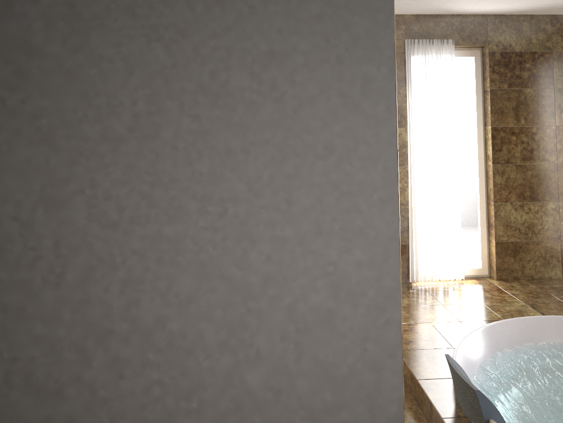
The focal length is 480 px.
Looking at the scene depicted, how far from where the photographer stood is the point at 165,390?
0.62m

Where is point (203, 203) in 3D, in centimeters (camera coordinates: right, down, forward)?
(-9, -1, 59)

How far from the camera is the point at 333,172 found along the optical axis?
1.94 feet

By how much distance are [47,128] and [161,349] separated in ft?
0.96

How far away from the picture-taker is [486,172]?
466 cm

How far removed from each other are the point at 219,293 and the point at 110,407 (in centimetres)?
18

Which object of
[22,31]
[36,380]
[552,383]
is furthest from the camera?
[552,383]

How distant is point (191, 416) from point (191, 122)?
34 centimetres

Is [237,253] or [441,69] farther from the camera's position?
[441,69]

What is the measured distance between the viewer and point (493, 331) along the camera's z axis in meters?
3.21

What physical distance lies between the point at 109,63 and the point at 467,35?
4.49 m

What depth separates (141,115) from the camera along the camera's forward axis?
1.86ft

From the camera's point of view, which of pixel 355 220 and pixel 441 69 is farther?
pixel 441 69

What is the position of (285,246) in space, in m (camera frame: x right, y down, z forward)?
(0.01, 0.04, 0.60)

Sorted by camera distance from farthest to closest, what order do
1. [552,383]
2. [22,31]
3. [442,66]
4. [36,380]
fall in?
[442,66], [552,383], [36,380], [22,31]

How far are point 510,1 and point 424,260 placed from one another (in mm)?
2407

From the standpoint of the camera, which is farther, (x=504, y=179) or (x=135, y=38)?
(x=504, y=179)

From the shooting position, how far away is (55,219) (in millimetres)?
581

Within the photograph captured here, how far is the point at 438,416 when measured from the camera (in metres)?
2.49

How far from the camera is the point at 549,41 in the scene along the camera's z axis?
4.36 m

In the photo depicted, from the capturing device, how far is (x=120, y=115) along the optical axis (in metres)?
0.56

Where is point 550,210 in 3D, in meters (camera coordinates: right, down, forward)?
(2.54, -0.02, 4.64)

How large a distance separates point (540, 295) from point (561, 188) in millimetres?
1055
